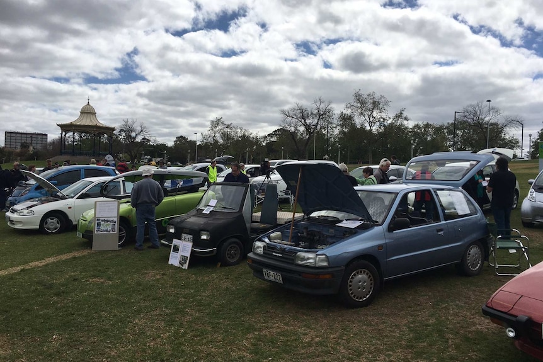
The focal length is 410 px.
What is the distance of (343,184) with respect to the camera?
546 centimetres

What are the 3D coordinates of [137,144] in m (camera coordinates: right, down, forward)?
(-23.28, -6.35, 70.44)

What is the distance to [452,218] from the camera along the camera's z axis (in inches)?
239

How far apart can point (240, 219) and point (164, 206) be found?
9.36ft

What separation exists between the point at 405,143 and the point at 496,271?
5502cm

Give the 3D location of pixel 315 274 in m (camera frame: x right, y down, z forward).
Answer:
(0.52, 1.09, 4.74)

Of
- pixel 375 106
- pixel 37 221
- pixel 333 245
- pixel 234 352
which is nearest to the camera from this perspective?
pixel 234 352

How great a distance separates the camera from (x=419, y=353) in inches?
153

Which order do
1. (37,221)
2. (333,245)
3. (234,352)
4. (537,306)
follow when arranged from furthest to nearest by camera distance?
(37,221), (333,245), (234,352), (537,306)

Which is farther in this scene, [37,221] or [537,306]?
[37,221]

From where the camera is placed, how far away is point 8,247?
930cm

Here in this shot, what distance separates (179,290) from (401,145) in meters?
55.5

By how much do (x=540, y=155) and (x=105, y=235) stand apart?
606 inches

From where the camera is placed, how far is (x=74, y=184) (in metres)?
12.0

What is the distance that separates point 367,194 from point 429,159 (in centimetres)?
644

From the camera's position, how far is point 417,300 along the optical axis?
5340mm

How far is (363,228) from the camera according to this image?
530cm

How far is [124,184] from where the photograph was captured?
413 inches

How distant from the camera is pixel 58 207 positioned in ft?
35.2

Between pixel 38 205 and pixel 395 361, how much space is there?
10.1 m

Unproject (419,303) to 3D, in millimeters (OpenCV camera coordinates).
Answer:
(1906, 1585, 5227)

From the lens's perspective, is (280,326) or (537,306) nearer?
(537,306)

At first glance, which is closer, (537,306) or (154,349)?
(537,306)
